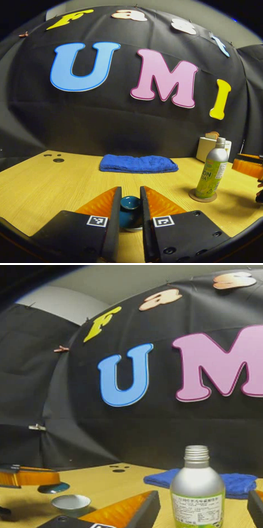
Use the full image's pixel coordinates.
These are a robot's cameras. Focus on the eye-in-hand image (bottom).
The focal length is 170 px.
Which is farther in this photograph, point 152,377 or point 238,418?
point 152,377

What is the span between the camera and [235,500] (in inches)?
10.66

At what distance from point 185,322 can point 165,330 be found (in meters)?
0.086

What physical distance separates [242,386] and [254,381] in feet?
0.139

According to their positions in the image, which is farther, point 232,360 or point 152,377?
point 152,377

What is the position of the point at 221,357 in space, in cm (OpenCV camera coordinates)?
(27.5, -15.9, 48.5)

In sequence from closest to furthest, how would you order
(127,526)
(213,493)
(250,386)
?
(127,526) → (213,493) → (250,386)

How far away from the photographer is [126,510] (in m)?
0.095

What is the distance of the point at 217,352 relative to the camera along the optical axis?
497 mm

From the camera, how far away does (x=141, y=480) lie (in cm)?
53.1

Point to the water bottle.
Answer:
[197, 502]

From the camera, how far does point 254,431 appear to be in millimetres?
395

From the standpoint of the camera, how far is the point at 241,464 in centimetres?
41.3

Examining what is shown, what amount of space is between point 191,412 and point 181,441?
0.131m

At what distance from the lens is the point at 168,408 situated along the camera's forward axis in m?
0.611

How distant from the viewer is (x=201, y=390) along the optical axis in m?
0.527

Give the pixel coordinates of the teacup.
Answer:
(71, 504)

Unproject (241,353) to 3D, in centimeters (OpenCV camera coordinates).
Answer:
(32.2, -17.7, 44.0)

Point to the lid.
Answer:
(53, 488)

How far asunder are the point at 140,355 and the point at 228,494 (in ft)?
2.153
